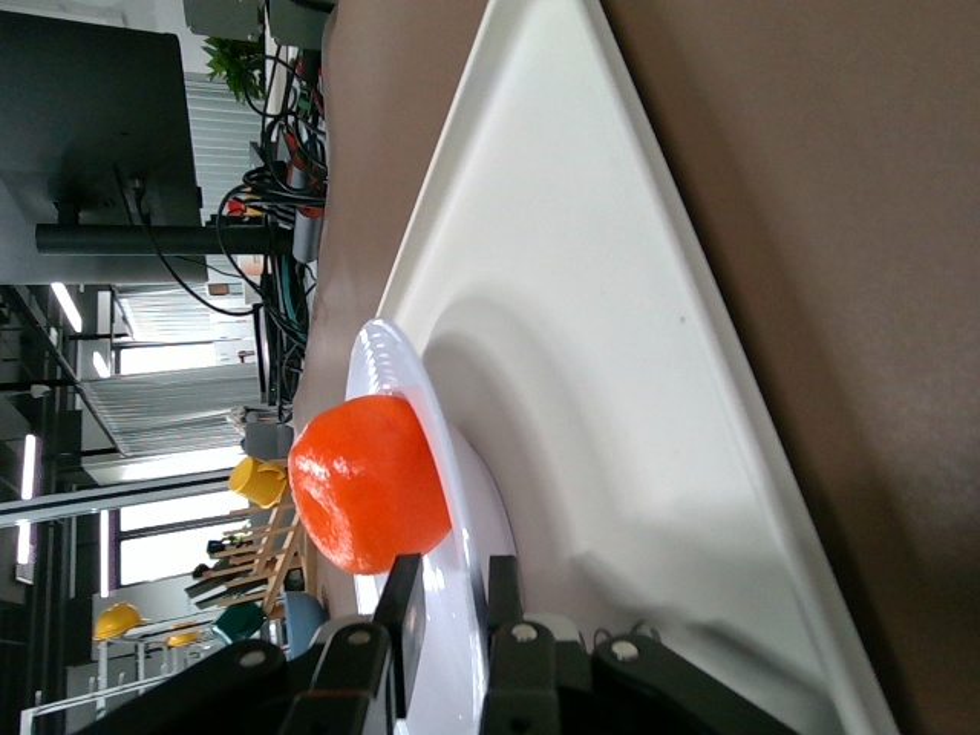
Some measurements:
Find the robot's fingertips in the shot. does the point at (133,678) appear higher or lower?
Lower
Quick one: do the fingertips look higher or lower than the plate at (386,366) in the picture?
Lower
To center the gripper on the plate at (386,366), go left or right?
Left
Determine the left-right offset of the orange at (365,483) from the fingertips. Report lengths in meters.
Left by 0.036 meters
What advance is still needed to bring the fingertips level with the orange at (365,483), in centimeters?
5.5 centimeters
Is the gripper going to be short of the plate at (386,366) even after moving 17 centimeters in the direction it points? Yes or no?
No
